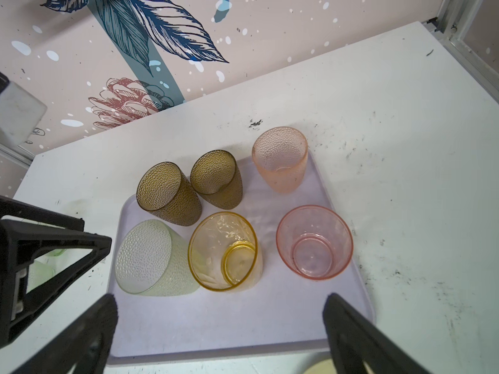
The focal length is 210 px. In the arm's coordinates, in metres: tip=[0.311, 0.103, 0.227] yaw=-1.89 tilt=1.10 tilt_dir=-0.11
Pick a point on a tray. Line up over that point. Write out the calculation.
Tray: at (266, 320)
Spot straight below the gripper: (283, 321)
Gap right in the image ≈ -0.021 m
Gap up in the image ≈ 0.002 m
Image right, in the arm's axes = (cos(yaw), sin(yaw)) = (cos(-1.89), sin(-1.89)) = (-0.314, -0.949)
Image up, in the arm's axes = (-sin(yaw), cos(yaw)) = (0.949, -0.314)
Move = gap right × image right + gap up × image up = -0.021 × (-0.314, -0.949) + 0.002 × (0.949, -0.314) = (0.008, 0.019) m
New position = tip + move = (0.311, 0.103) + (0.008, 0.019) = (0.319, 0.122) m
Length of the move = √(0.008² + 0.019²) = 0.021 m
Lined up already (within 0.02 m)? 0.021 ≥ 0.02, so no
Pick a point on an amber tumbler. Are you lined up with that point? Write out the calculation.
Amber tumbler: at (216, 181)
Spot straight below the gripper: (283, 321)
Gap right in the image ≈ -0.077 m
Gap up in the image ≈ 0.197 m
Image right, in the arm's axes = (cos(yaw), sin(yaw)) = (cos(-1.89), sin(-1.89)) = (-0.314, -0.949)
Image up, in the arm's axes = (-sin(yaw), cos(yaw)) = (0.949, -0.314)
Move = gap right × image right + gap up × image up = -0.077 × (-0.314, -0.949) + 0.197 × (0.949, -0.314) = (0.211, 0.011) m
New position = tip + move = (0.311, 0.103) + (0.211, 0.011) = (0.522, 0.114) m
Length of the move = √(0.211² + 0.011²) = 0.211 m
Lined up (within 0.02 m)? 0.211 ≥ 0.02, so no
